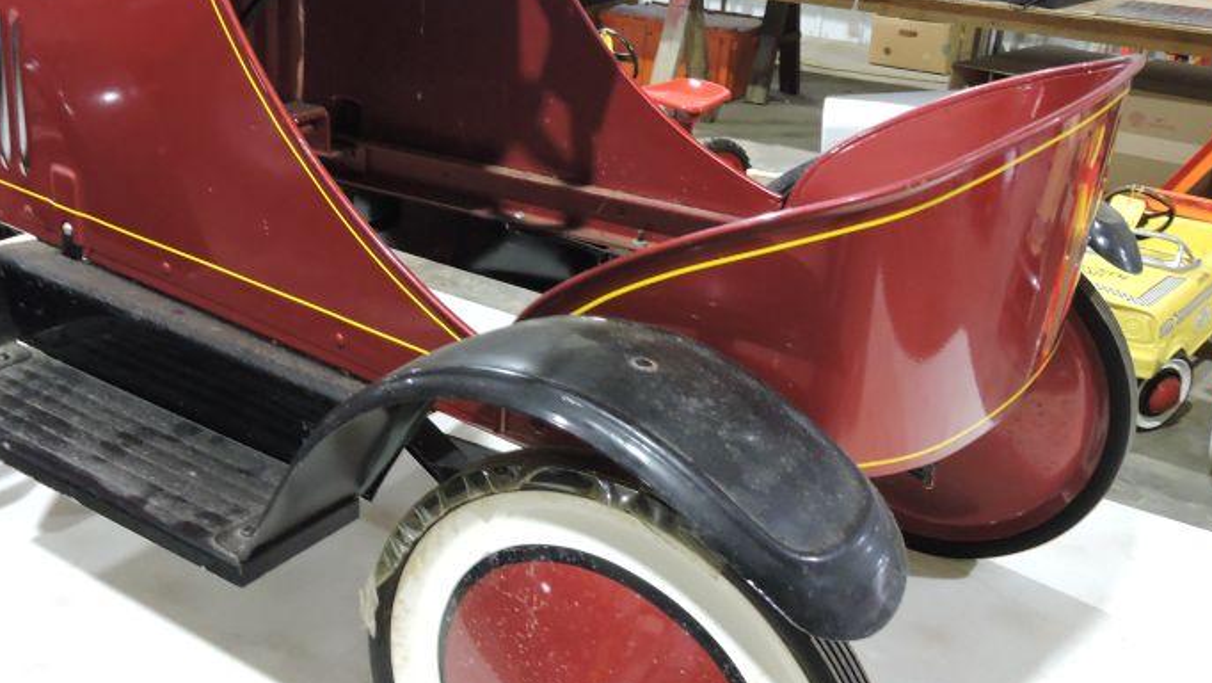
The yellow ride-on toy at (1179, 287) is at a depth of 6.9 ft.
